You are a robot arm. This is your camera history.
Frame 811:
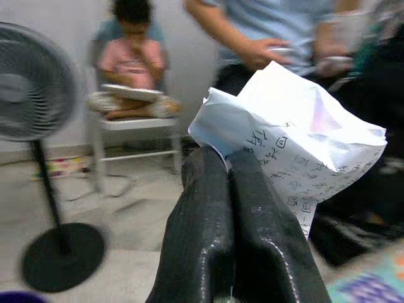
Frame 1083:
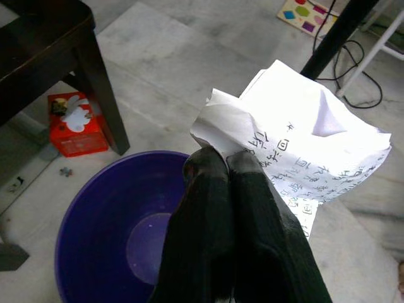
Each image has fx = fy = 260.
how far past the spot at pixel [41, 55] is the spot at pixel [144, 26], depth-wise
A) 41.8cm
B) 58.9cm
B)
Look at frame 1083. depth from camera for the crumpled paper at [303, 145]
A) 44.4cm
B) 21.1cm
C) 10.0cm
C)
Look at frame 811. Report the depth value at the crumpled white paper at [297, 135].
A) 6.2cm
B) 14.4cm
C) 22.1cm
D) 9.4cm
D)
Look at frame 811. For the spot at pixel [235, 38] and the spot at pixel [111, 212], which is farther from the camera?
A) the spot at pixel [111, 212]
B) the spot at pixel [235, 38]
A)
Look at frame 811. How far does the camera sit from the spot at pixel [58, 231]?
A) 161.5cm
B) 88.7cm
B)
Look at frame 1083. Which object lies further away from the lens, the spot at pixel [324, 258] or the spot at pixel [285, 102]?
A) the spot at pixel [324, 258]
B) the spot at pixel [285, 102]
A)
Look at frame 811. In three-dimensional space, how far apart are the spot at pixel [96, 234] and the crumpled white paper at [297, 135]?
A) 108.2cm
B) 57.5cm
A)
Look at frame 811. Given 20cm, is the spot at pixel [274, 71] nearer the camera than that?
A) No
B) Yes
B)
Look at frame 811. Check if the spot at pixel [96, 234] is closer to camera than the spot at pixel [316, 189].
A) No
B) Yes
A)
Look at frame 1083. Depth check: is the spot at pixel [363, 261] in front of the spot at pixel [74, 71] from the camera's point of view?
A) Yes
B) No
B)
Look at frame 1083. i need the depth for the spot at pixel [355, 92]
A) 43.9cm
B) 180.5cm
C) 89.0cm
C)
